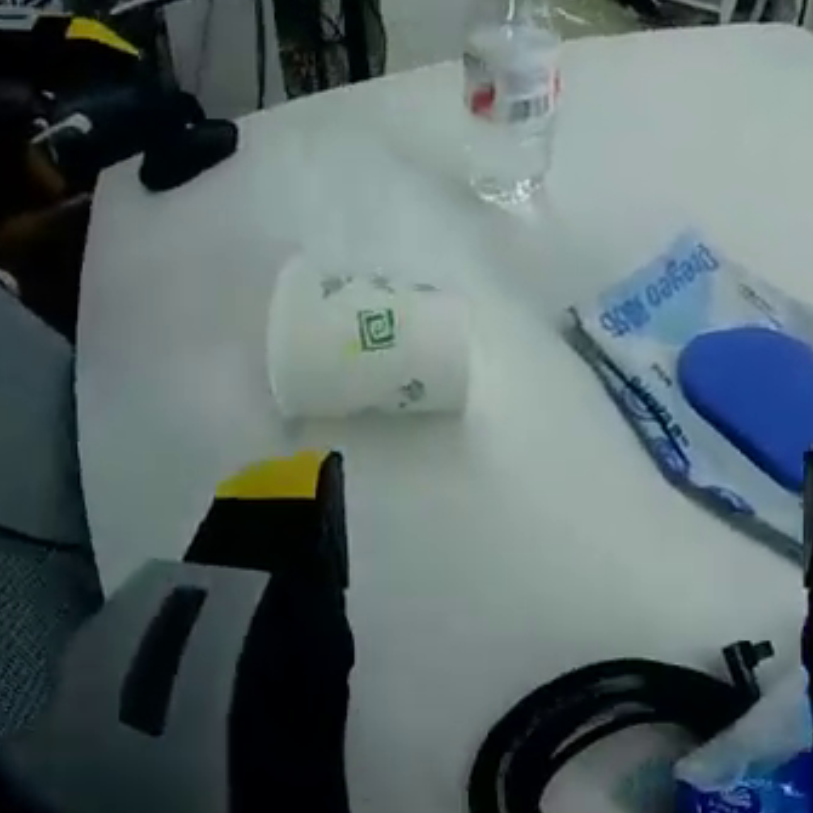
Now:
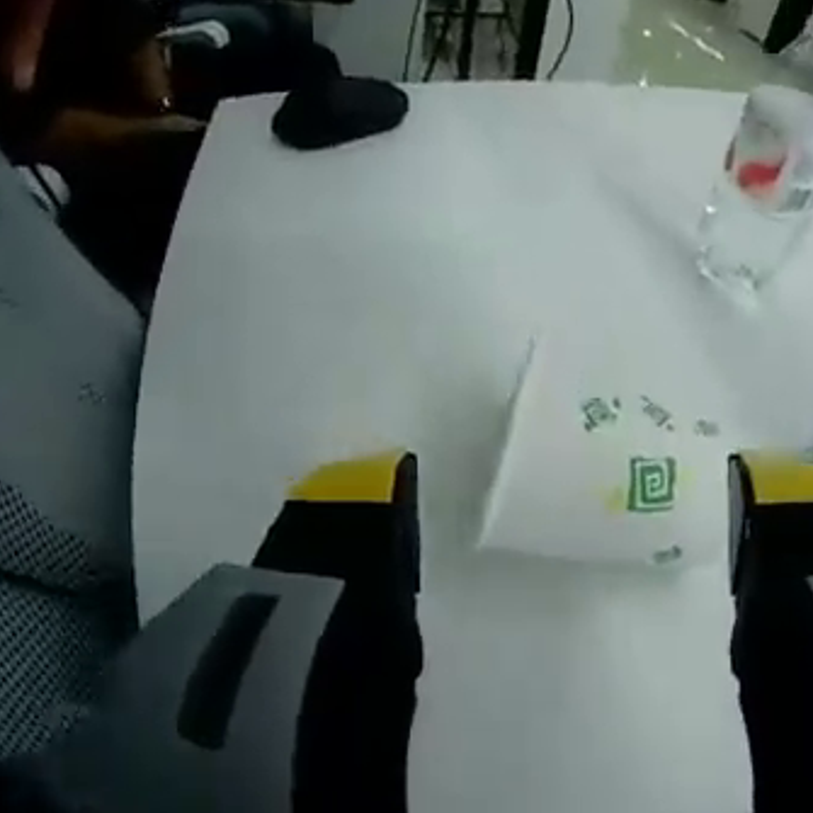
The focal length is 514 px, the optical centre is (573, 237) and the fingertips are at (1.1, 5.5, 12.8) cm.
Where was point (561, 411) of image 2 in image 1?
[307, 293]
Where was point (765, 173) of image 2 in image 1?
[487, 97]
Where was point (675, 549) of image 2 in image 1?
[417, 383]
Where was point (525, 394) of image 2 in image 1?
[282, 288]
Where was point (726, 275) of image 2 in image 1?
[501, 193]
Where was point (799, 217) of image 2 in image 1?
[535, 125]
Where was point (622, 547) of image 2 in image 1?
[375, 389]
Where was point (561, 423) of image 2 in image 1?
[306, 300]
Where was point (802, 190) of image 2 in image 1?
[521, 101]
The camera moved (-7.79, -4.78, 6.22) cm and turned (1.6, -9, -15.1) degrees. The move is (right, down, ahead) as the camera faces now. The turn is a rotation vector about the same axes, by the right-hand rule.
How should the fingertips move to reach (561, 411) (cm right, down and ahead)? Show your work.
In image 1: (307, 293)
Lens distortion: too large to triangulate
Depth by eye ≈ 14.2 cm
Right of the camera ≈ -0.3 cm
Down from the camera ≈ 5.0 cm
From the fingertips = (right, down, depth) − fingertips = (-0.3, 5.0, 14.2) − (1.1, 5.5, 12.8) = (-1.4, -0.5, 1.4) cm
Is that point where the fingertips would close? maybe
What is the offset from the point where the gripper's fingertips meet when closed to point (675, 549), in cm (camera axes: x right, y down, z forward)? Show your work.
In image 1: (417, 383)
Lens distortion: too large to triangulate
Depth by eye ≈ 13.7 cm
Right of the camera ≈ 3.2 cm
Down from the camera ≈ 9.8 cm
From the fingertips = (right, down, depth) − fingertips = (3.2, 9.8, 13.7) − (1.1, 5.5, 12.8) = (2.1, 4.3, 0.9) cm
Is that point where the fingertips would close? no
